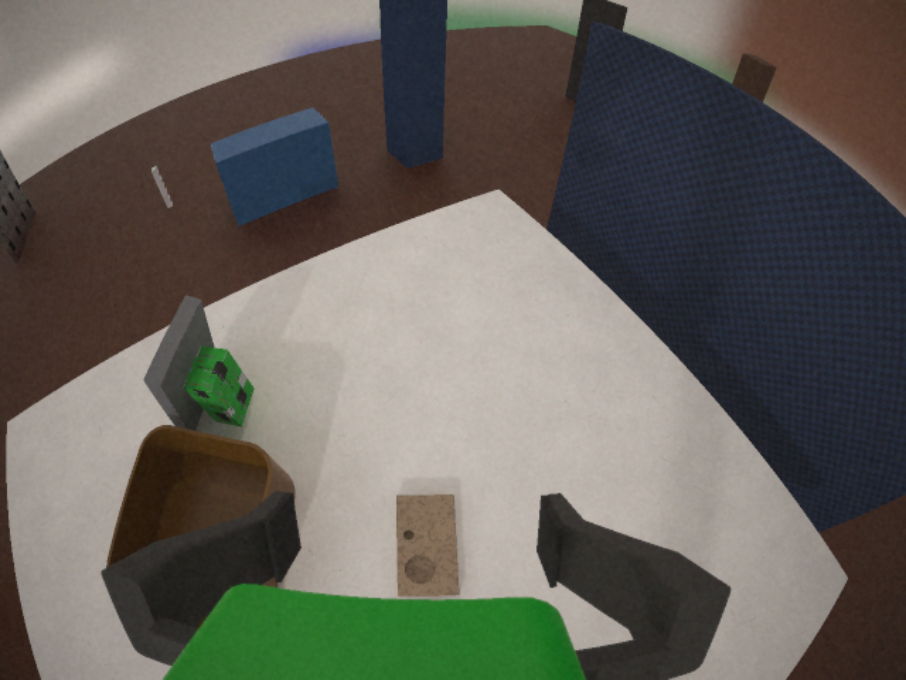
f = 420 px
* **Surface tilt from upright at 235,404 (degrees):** 0
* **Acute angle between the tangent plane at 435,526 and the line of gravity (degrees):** 90
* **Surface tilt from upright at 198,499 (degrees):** 90
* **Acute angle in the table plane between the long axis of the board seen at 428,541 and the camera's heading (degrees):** 6
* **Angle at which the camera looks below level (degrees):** 55
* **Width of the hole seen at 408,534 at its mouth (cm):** 1
